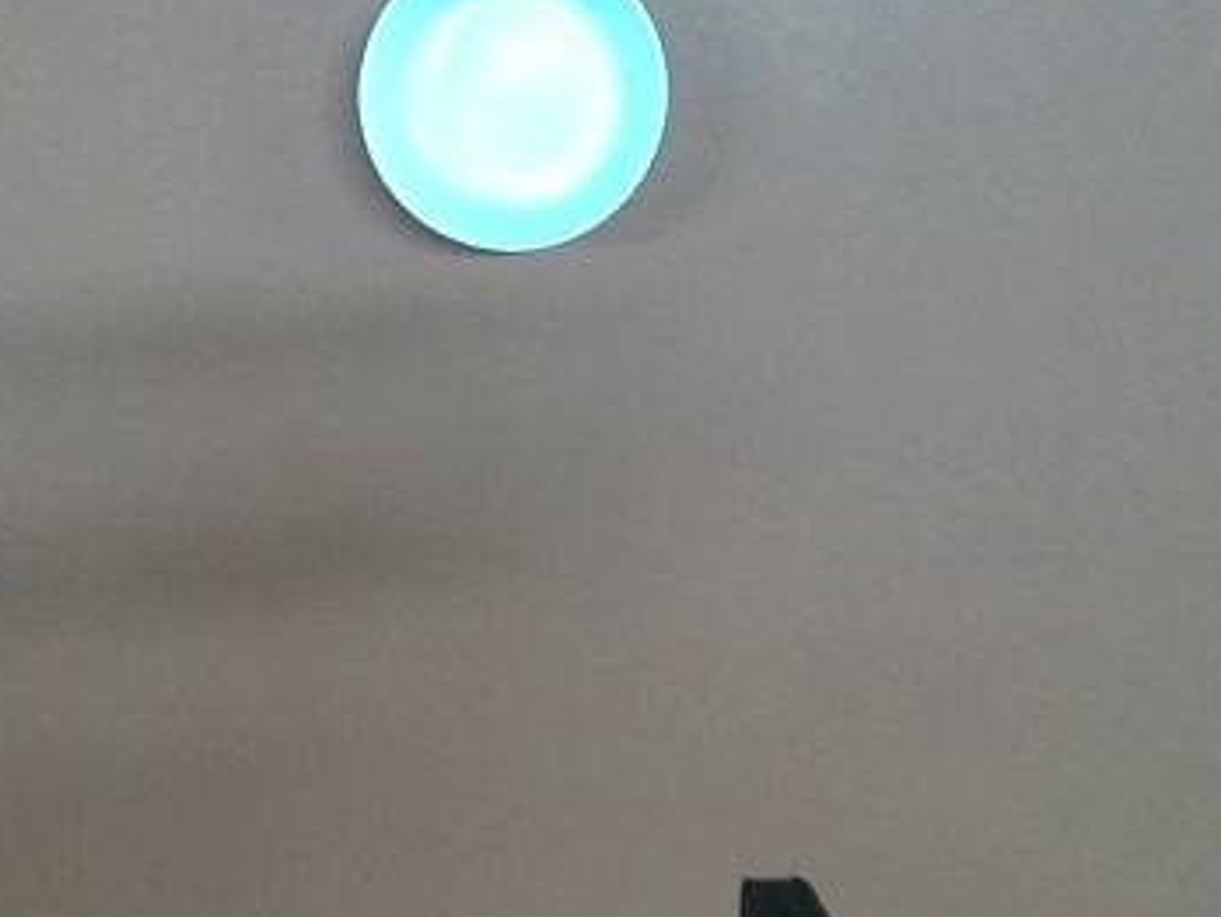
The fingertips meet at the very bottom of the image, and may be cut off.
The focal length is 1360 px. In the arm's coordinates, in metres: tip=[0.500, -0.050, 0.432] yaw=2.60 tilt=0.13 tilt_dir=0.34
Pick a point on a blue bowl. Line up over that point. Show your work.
Blue bowl: at (512, 99)
Going straight down, the gripper lands at: (477, 333)
Gap right in the picture ~ 0.015 m
Gap up in the picture ~ 0.099 m
Picture right, in the arm's axes = (cos(yaw), sin(yaw)) = (cos(2.60), sin(2.60)) = (-0.857, 0.516)
Picture up, in the arm's axes = (-sin(yaw), cos(yaw)) = (-0.516, -0.857)
Move = gap right * picture right + gap up * picture up = 0.015 * (-0.857, 0.516) + 0.099 * (-0.516, -0.857) = (-0.064, -0.077) m
Goal = tip + move = (0.500, -0.050) + (-0.064, -0.077) = (0.436, -0.127) m
Length of the move = sqrt((-0.064)**2 + (-0.077)**2) = 0.100 m
Lined up before the move (within 0.02 m)? 0.100 >= 0.02, so no
